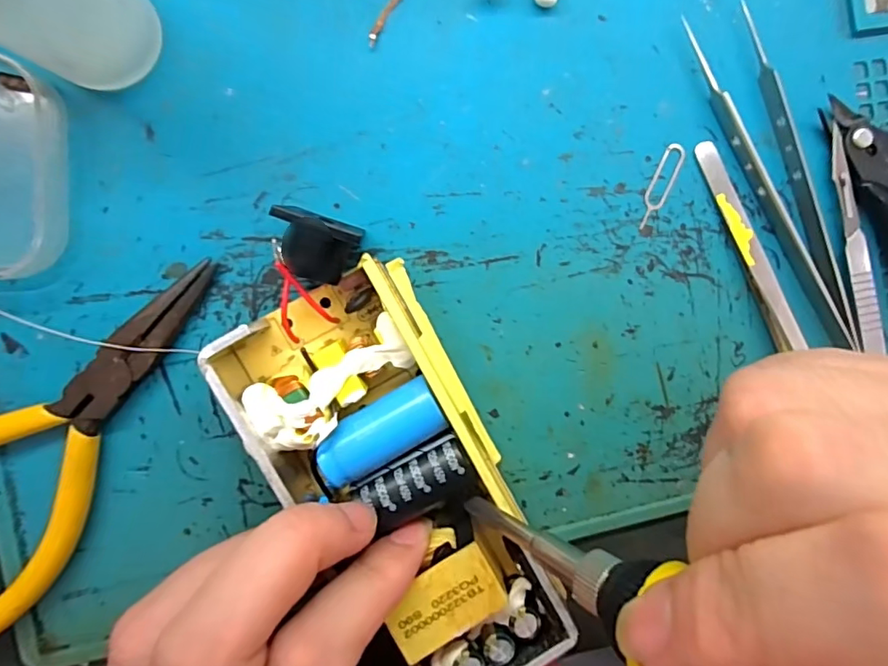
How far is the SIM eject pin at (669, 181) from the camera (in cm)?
18.2
